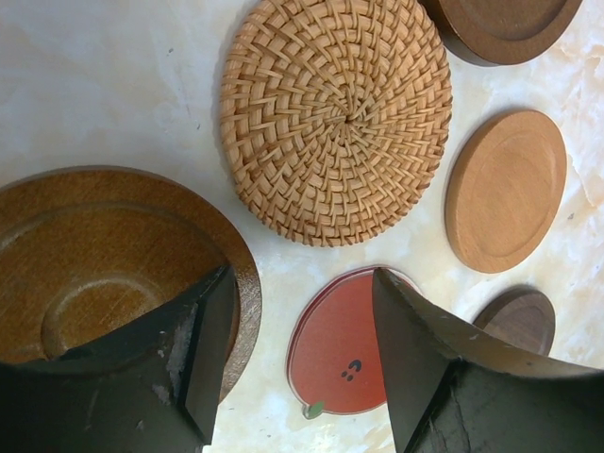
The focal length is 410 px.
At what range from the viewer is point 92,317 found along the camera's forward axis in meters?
0.13

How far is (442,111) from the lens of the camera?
18.3 centimetres

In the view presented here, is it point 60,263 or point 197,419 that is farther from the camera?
point 60,263

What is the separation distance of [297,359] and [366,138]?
10.3 centimetres

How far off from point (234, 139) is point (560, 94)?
0.633ft

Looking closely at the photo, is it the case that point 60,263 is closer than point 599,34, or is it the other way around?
point 60,263

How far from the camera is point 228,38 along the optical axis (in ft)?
0.45

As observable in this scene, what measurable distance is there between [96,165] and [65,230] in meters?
0.02

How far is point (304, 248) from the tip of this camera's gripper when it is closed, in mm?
28

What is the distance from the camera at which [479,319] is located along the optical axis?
0.802 feet

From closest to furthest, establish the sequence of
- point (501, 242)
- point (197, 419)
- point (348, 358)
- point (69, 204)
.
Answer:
1. point (197, 419)
2. point (69, 204)
3. point (348, 358)
4. point (501, 242)

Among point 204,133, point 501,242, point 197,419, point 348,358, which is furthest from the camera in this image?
point 501,242

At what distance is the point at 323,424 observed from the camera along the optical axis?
0.689 ft

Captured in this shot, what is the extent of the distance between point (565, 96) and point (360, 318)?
17.2cm

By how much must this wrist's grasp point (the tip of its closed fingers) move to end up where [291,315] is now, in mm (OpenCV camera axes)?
(-4, 20, 32)

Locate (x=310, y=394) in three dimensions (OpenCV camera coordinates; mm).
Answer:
(4, 82, 197)

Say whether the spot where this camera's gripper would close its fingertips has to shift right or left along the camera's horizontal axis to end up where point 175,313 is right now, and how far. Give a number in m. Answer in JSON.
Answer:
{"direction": "left", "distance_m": 0.029}

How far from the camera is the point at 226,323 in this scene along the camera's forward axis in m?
0.14

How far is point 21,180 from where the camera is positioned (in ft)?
0.40

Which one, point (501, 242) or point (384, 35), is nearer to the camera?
point (384, 35)

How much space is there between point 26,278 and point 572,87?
27.7 cm

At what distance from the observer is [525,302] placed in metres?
0.25

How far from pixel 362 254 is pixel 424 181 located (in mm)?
44

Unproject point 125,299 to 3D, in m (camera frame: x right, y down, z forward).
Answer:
(-0.059, 0.025, 0.136)

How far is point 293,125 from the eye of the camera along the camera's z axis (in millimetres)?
152

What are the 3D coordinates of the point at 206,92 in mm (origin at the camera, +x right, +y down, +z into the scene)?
(-33, -46, 139)

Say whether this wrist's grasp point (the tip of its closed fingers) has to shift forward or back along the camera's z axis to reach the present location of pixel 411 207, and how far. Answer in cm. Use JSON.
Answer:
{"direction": "forward", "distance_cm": 4.1}
